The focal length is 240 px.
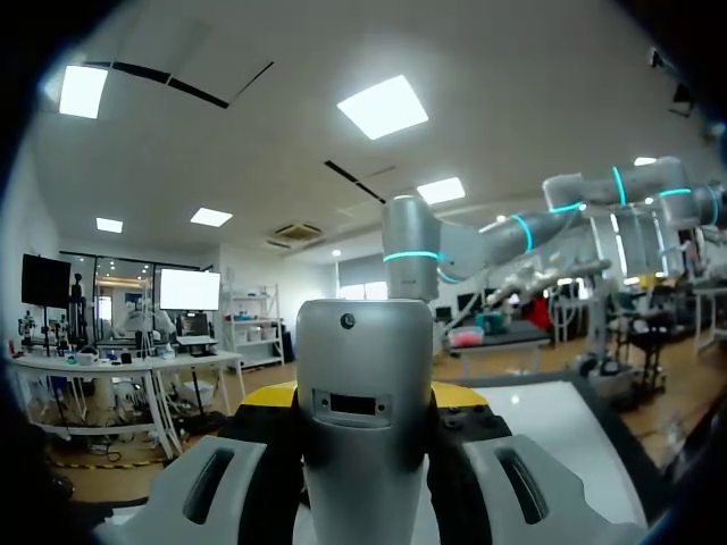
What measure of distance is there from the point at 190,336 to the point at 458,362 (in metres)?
3.855

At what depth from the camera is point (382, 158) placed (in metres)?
2.422

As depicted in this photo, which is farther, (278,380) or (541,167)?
(278,380)

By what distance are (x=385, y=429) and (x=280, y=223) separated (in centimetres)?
419.4

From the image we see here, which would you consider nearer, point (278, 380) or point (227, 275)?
point (278, 380)

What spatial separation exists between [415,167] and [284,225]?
247.0 centimetres

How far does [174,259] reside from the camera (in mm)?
4098

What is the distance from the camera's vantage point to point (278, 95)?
135.6 cm

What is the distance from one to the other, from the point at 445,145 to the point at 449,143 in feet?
0.169

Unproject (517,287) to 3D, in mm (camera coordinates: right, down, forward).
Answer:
(1059, 50, 1490)

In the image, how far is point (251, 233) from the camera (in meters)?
4.056

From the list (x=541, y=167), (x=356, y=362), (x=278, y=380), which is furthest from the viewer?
(x=278, y=380)

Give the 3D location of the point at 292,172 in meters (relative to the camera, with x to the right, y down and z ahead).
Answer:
(-0.877, -1.248, 2.460)

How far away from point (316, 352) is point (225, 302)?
5.004 metres

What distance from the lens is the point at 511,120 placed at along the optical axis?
166.3cm

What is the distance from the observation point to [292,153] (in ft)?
7.023

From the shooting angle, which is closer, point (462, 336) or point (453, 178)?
point (462, 336)

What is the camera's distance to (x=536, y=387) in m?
0.526

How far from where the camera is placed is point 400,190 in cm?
318.9

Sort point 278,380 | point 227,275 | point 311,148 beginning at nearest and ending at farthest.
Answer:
1. point 311,148
2. point 278,380
3. point 227,275

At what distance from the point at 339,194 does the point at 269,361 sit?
3.481 meters

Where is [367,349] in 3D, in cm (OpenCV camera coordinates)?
(-0.1, 2.0, 7.0)

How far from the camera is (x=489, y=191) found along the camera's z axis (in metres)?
3.204
